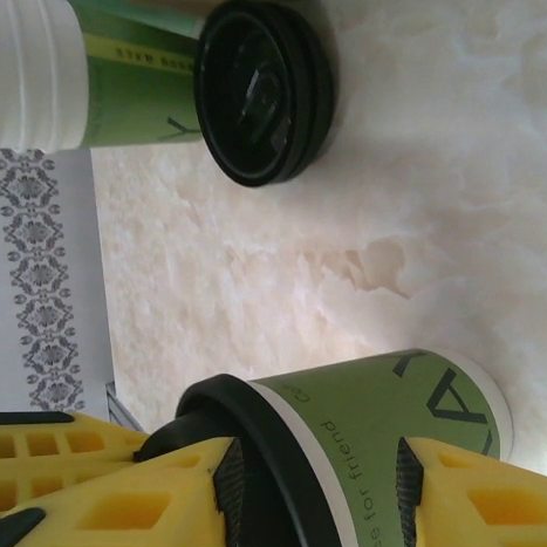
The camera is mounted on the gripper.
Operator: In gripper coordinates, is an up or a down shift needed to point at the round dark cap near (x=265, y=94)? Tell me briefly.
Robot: It's up in the gripper's frame.
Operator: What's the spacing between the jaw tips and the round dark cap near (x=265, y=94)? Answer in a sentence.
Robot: From the end effector fingertips to the round dark cap near (x=265, y=94) it is 20.3 cm.
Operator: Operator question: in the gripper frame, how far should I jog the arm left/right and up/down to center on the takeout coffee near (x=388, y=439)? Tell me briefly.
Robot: Go 2.1 cm to the right and 3.0 cm down.
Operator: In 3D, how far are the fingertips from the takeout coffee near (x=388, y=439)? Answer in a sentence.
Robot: Distance from the claw tips to the takeout coffee near (x=388, y=439) is estimated at 5.1 cm.
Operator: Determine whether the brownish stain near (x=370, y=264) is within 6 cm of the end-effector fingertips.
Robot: no
